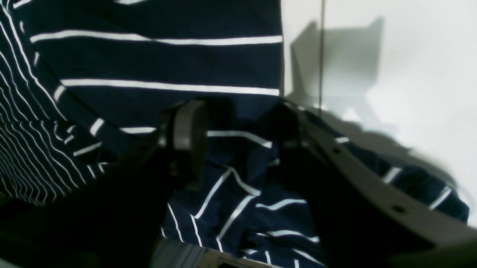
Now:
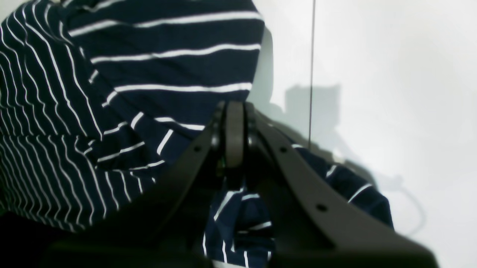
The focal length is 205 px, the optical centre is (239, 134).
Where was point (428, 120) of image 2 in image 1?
out of view
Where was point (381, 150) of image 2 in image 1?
[440, 132]
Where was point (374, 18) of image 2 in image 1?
out of view
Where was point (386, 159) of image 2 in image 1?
[446, 144]
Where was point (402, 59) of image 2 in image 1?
out of view
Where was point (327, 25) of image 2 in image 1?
out of view
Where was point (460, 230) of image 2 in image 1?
out of view
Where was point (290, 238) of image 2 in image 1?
on the gripper
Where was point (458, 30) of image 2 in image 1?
out of view
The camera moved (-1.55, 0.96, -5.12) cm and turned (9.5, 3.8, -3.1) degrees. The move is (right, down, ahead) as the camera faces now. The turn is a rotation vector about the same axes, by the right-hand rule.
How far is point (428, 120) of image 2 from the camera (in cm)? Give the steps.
In image 1: out of view, so can't triangulate
Depth by eye ≈ 14.8 cm
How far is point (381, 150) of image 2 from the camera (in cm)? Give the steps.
In image 1: (440, 132)
Lens distortion: small
Corrected for the turn = (440, 132) rotated by (-9.5, -3.8, 3.1) degrees = (417, 175)
Parallax in x = 417 - 381 = 36 px
Pixels from centre = 417 - 239 = 178 px
Depth = (focal length × move right - pixels from centre × move ahead) / parallax = (205 × (-1.55) - 178 × (-5.12)) / 36 = (-317.75 - (-911.36)) / 36 = 593.61 / 36 = 16.5 cm
